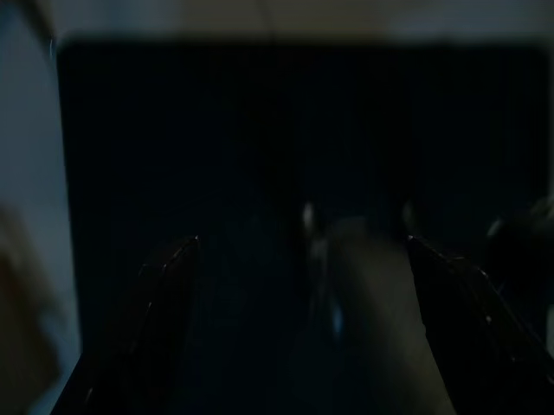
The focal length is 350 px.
How much further from the camera does the point at (70, 216) appear to be than the point at (505, 309) in cm? Leave out the unit. 55.5
Quick one: depth of the point at (54, 53) in cm? Leave out the unit. 60.0
please estimate depth for the point at (81, 237)
[cm] Leave out the unit. 62.9
What's the distance from my viewpoint to the point at (73, 290) in cm? Leave out the unit. 64.1
distance from the point at (73, 290) to the point at (55, 51) in cm? Leave out the unit. 42.4
What depth does the camera see the point at (70, 277) at in cm? Leave out the unit. 63.8
Q: distance between the point at (70, 277) and the point at (70, 216) in cm? Leave out the unit. 11.4
depth of the point at (55, 51)
[cm] Leave out the unit. 59.9
